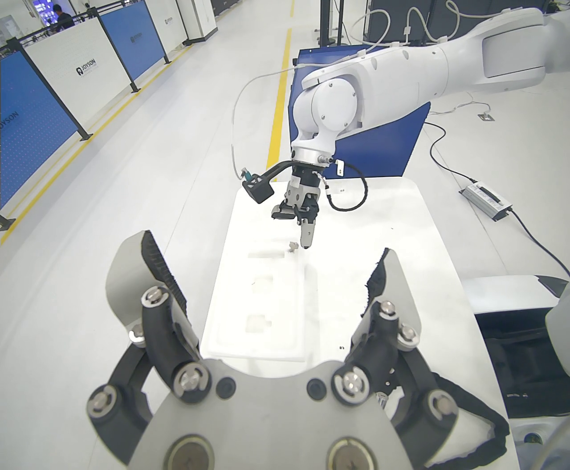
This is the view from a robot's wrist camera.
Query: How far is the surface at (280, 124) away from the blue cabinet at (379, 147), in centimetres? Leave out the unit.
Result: 174.8
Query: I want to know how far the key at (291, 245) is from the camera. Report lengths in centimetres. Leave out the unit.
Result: 56.0
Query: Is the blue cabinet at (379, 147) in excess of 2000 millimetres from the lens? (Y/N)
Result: N
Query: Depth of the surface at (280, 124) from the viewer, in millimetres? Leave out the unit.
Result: 2171
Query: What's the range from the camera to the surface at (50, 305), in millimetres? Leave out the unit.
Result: 1279
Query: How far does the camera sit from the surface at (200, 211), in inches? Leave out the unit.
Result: 62.8
